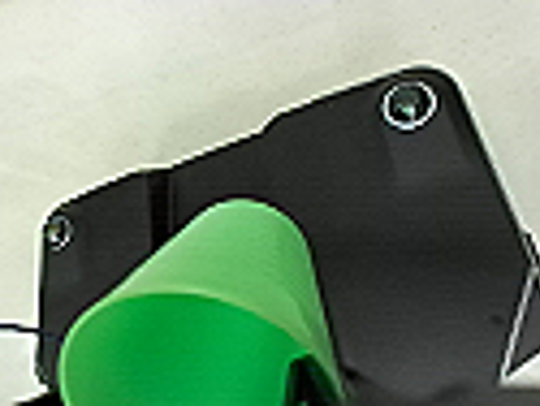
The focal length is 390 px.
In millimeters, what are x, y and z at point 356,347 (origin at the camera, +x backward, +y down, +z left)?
(-389, 143, -85)

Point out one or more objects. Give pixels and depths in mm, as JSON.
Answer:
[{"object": "darker green bowl", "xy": [209, 313], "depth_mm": 179}]

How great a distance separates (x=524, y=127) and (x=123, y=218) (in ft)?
2.06

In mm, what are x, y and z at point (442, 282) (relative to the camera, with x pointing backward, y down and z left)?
(-376, 76, -164)

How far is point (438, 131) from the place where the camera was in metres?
0.41

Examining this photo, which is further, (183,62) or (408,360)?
(183,62)

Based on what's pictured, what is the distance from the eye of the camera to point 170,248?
16.8cm

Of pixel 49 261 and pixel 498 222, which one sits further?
pixel 49 261

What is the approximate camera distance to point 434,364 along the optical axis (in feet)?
1.18

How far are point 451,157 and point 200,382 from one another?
34.2cm

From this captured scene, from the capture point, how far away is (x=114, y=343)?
14.7 cm

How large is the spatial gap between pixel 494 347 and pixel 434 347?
0.159ft

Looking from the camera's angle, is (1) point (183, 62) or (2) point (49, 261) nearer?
(2) point (49, 261)

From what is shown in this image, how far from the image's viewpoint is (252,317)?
0.18 m

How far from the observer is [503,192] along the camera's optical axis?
0.38 meters

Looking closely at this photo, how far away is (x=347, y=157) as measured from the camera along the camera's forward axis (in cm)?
44.1

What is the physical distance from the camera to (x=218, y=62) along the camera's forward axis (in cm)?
81.6

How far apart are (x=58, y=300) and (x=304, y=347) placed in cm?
56.6
